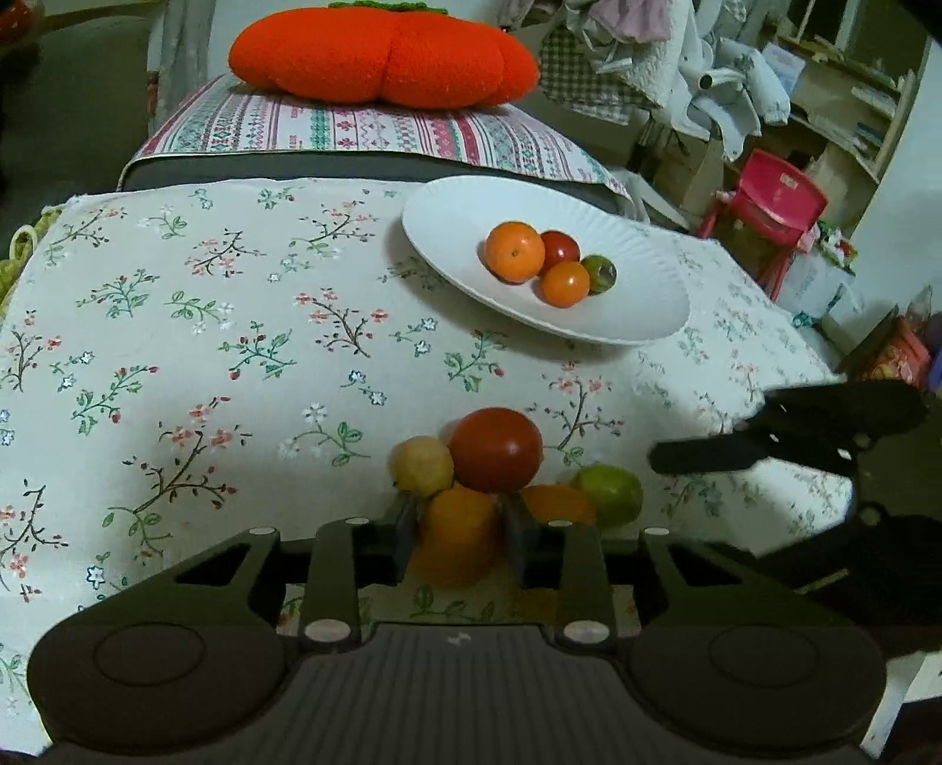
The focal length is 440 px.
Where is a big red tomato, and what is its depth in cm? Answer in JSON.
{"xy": [496, 450], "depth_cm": 17.3}
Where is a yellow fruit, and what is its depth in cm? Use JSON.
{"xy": [421, 467], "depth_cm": 17.1}
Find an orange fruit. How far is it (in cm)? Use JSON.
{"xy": [458, 532], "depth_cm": 14.5}
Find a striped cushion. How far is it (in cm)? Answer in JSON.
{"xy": [352, 126], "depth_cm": 34.6}
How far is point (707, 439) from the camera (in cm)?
18.4
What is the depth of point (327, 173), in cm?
34.2
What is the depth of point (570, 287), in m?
0.278
